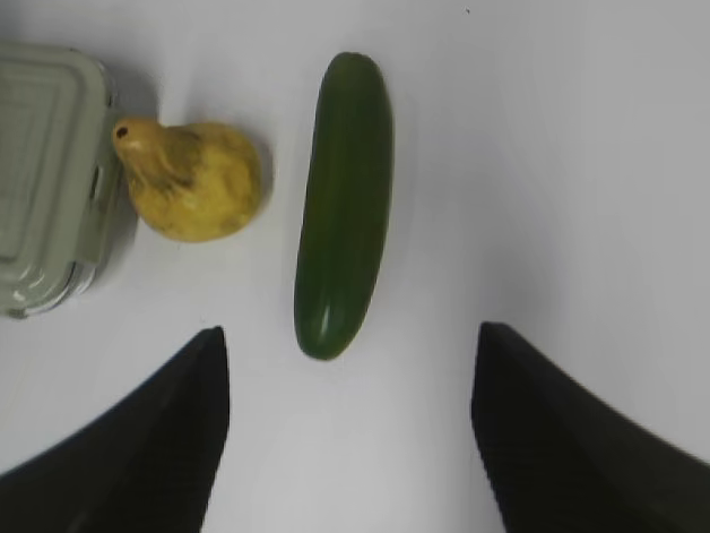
Distance of the spot at (x=339, y=15) from the lens (mm)? Reply in plain English.
The distance from the camera to the spot at (x=339, y=15) is 367 millimeters.
Do you think the spot at (x=169, y=207) or the spot at (x=49, y=482) is closer to the camera? Reply in plain English.
Looking at the spot at (x=169, y=207) and the spot at (x=49, y=482), the camera sits closer to the spot at (x=49, y=482).
If I'm looking through this camera, how far away is the spot at (x=84, y=334) (mm)? Reply in plain English.
The camera sees the spot at (x=84, y=334) at a depth of 347 millimeters.
For this image, determine the depth of the spot at (x=159, y=102). Measure in mm. Reply in plain English.
The distance between the camera and the spot at (x=159, y=102) comes out to 363 millimeters.
